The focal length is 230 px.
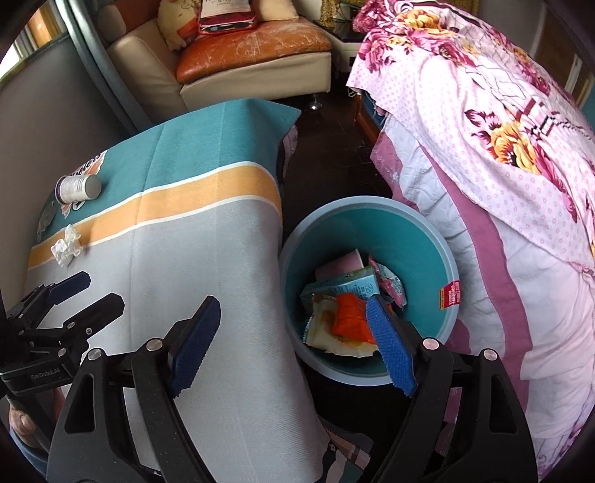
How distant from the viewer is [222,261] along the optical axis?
8.36 inches

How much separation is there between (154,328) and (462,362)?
249mm

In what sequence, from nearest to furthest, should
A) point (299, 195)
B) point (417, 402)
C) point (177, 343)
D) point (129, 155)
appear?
point (417, 402) < point (177, 343) < point (129, 155) < point (299, 195)

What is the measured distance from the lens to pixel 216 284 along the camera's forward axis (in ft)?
0.669

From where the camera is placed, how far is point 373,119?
542mm

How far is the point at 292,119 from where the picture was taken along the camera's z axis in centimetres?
38.4

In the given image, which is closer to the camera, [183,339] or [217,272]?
[183,339]

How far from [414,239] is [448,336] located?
5.78 inches

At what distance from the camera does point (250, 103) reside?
327 mm

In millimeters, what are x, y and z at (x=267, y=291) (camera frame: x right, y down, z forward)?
(-24, 46, 201)

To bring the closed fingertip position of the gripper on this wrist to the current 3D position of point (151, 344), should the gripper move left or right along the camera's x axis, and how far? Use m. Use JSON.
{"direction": "left", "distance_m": 0.056}

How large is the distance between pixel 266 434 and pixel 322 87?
1.122 meters

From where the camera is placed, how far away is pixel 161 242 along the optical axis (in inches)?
8.95

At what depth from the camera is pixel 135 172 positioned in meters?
0.279

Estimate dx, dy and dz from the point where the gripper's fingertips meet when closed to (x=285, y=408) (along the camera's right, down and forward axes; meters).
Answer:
(-0.008, 0.109, 0.028)

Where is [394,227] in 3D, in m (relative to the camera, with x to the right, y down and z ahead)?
(0.146, -0.017, 0.310)

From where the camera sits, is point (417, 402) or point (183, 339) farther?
point (183, 339)

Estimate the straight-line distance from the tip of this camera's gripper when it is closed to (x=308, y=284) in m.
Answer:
0.266

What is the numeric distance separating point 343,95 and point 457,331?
124.0cm

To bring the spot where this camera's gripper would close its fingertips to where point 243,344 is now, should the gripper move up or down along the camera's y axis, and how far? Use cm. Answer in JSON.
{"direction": "down", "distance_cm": 5.5}

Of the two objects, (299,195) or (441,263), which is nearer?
(441,263)

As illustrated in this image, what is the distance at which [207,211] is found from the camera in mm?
236

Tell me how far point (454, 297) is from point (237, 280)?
0.252 m

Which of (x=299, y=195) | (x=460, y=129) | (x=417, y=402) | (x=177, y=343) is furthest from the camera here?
(x=299, y=195)

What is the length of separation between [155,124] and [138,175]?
0.752 m

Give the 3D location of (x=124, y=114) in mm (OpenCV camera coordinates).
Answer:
(-683, -503, 627)

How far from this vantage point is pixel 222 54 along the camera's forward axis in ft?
2.067
